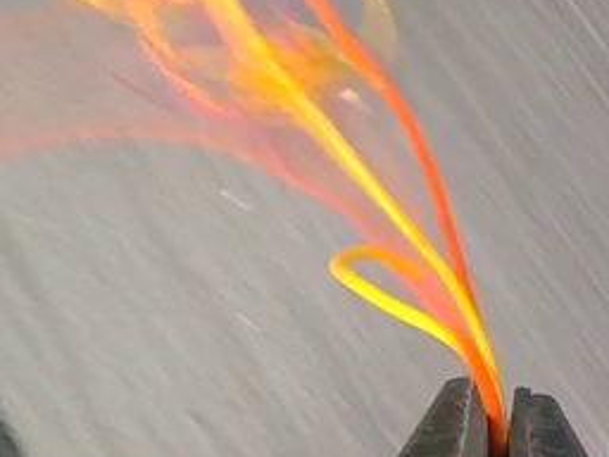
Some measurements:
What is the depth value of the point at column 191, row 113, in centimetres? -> 43.7 cm.
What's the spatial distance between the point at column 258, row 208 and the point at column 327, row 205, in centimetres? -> 2.8 cm.
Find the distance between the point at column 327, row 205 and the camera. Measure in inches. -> 16.4 in.
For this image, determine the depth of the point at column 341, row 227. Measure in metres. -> 0.413 m.
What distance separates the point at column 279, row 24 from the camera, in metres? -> 0.430 m.
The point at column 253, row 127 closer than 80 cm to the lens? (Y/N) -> Y.
